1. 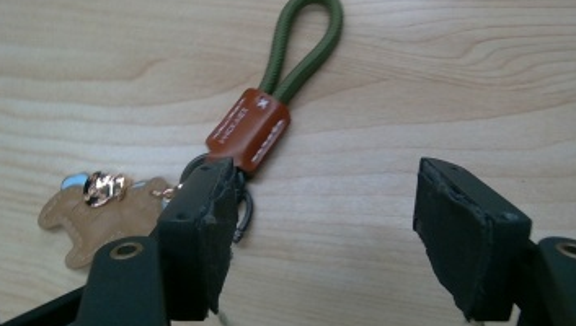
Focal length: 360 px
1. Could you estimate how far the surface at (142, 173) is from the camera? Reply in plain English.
The photo places the surface at (142, 173) at a depth of 15.7 cm.
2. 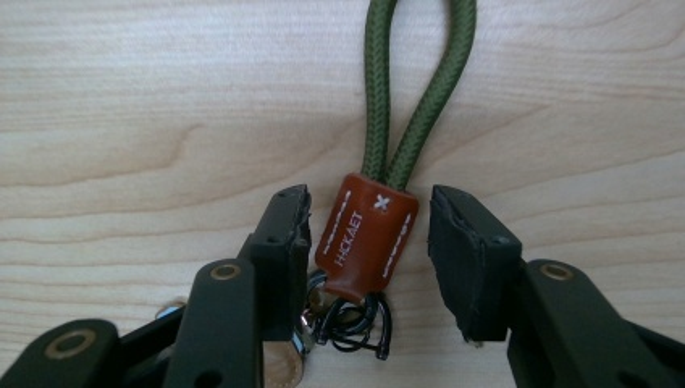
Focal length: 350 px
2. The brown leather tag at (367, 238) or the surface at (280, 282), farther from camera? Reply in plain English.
For the brown leather tag at (367, 238) versus the surface at (280, 282), the deeper object is the brown leather tag at (367, 238).
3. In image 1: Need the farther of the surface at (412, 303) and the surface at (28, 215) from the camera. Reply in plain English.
Comparing the surface at (28, 215) and the surface at (412, 303), the more distant object is the surface at (28, 215).
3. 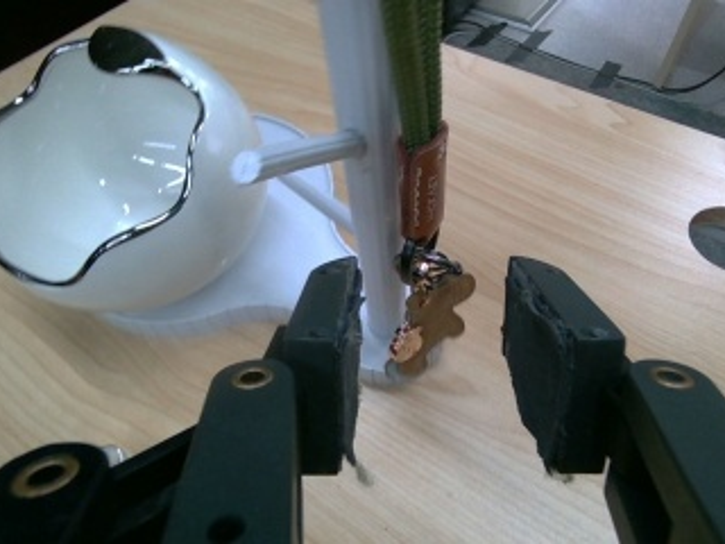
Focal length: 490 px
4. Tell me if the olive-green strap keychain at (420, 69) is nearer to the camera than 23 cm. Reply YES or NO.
YES.
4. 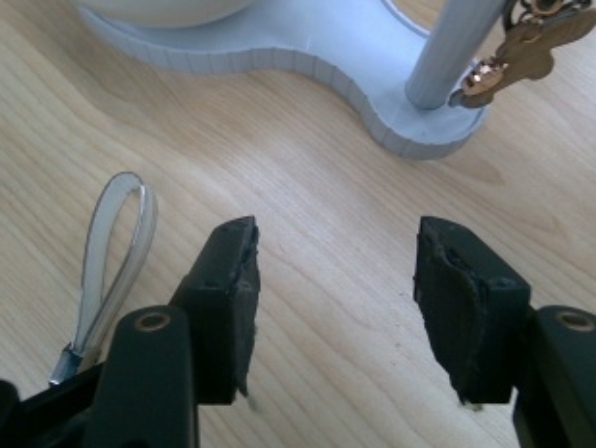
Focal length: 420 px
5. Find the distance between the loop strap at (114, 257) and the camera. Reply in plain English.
In this image, the depth of the loop strap at (114, 257) is roughly 18.3 cm.
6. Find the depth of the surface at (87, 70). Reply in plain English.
The range from the camera to the surface at (87, 70) is 20.7 cm.
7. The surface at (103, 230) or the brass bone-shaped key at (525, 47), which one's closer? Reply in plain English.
The nearer to the camera, of the brass bone-shaped key at (525, 47) and the surface at (103, 230), is the brass bone-shaped key at (525, 47).
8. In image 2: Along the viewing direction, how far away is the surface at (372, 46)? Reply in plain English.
Relative to the camera, the surface at (372, 46) sits at a depth of 9.9 cm.
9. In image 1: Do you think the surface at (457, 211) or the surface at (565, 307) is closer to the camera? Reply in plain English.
Between the surface at (457, 211) and the surface at (565, 307), the one that comes first in depth is the surface at (565, 307).
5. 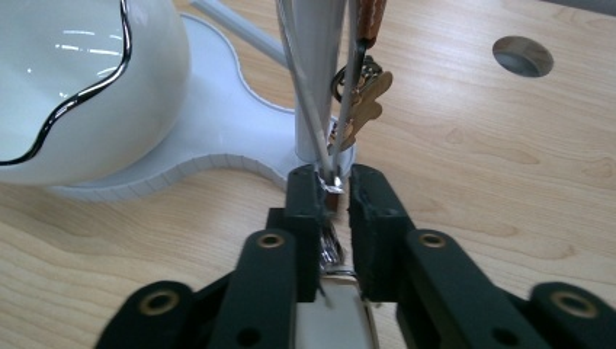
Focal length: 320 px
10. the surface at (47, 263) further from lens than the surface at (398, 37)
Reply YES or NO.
NO.
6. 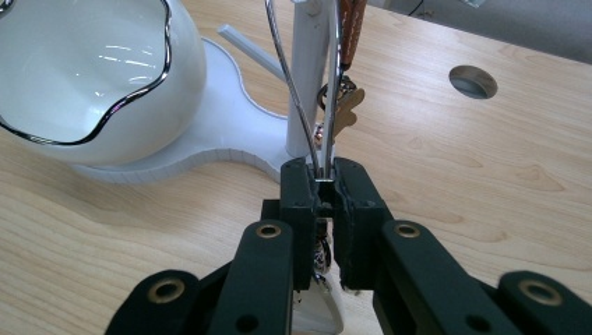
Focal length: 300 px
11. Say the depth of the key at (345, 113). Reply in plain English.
The key at (345, 113) sits 20.6 cm from the camera.
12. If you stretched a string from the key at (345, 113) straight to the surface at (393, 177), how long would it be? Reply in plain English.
The key at (345, 113) and the surface at (393, 177) are 7.6 cm apart.
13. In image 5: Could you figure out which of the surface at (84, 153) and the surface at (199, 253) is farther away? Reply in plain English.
Between the surface at (84, 153) and the surface at (199, 253), the one lying at greater depth is the surface at (199, 253).
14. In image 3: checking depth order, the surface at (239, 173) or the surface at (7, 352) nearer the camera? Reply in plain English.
In the depth comparison of the surface at (239, 173) and the surface at (7, 352), the closer one is the surface at (239, 173).
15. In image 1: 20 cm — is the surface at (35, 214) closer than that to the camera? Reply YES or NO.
YES.
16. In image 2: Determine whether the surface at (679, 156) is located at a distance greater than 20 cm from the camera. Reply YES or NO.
NO.
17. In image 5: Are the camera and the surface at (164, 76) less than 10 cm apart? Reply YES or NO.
NO.
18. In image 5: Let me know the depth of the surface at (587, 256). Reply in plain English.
The depth of the surface at (587, 256) is 18.7 cm.
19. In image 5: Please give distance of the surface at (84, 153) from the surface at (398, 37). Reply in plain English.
The direct distance between the surface at (84, 153) and the surface at (398, 37) works out to 24.8 cm.
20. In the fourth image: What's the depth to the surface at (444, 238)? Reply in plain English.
The camera's distance to the surface at (444, 238) comes out to 8.9 cm.
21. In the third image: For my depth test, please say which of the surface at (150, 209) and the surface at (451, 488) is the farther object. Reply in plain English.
Of the surface at (150, 209) and the surface at (451, 488), the more remote from the camera is the surface at (150, 209).
